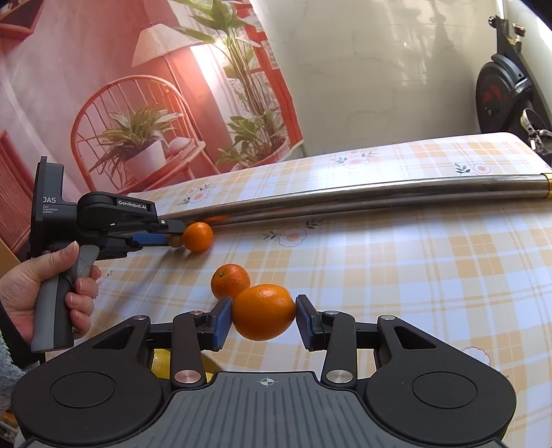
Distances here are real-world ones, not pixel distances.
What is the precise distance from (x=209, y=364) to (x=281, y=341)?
6.2cm

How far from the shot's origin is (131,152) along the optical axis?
27.00 inches

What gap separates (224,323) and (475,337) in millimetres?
177

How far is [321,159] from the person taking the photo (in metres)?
0.394

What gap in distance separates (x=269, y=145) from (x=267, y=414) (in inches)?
43.05

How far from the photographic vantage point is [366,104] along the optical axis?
1085 mm

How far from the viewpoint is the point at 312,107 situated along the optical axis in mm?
1162

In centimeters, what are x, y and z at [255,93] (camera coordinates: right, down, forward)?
(-3.4, -59.4, 92.0)

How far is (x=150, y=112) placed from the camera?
0.683 meters

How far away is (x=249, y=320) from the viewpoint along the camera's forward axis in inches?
4.68

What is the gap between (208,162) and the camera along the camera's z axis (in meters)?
0.888

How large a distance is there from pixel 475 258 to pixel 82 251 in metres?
0.357

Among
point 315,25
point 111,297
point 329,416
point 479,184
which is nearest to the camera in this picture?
point 329,416

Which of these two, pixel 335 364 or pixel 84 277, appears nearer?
pixel 335 364

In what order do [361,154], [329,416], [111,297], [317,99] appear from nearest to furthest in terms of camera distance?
[329,416] < [111,297] < [361,154] < [317,99]

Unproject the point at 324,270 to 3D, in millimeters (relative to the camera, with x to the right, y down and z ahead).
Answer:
(56, 27, 232)

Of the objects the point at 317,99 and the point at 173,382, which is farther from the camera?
the point at 317,99

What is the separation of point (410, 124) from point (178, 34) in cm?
115.4

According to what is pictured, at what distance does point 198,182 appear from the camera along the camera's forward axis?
0.495 m

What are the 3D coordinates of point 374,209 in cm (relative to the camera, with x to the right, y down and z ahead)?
(11.8, -3.4, 25.6)

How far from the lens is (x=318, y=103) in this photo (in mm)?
1142

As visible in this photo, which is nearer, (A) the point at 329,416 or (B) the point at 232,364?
(A) the point at 329,416

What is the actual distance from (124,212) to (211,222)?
0.134 m
